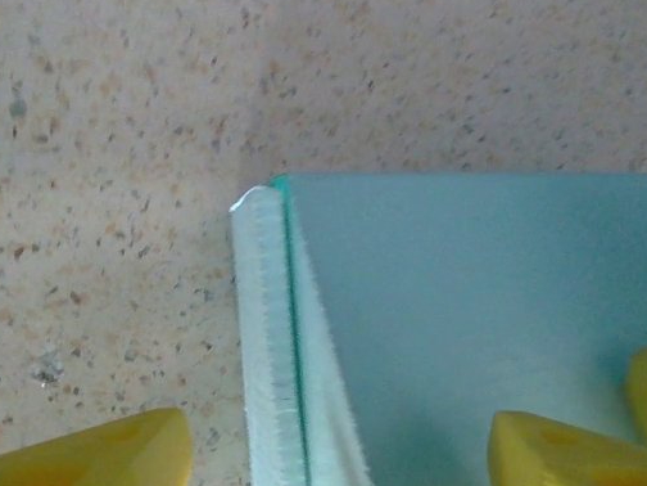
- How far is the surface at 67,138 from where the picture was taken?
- Around 142 millimeters.
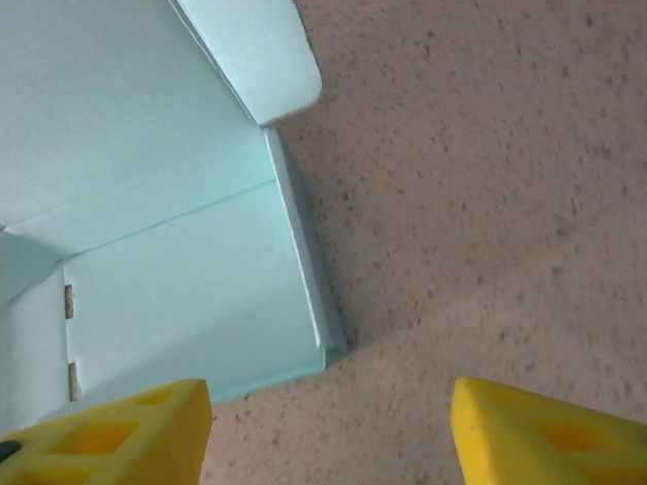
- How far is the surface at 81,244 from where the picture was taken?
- Around 230 millimeters.
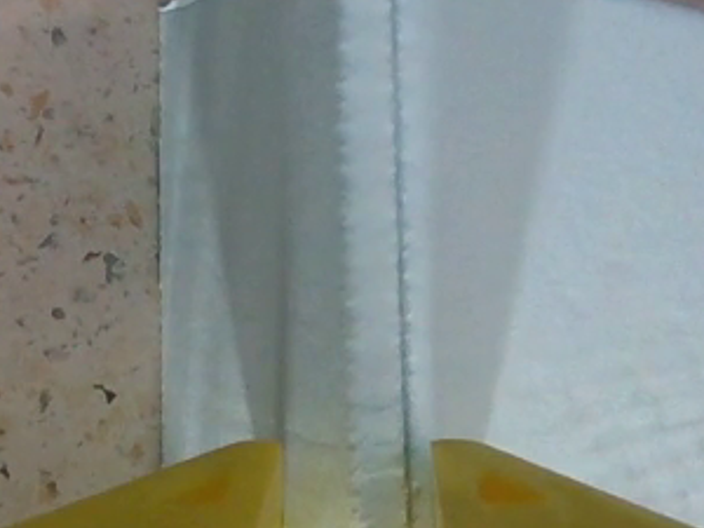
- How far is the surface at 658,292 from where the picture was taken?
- Around 126 millimeters.
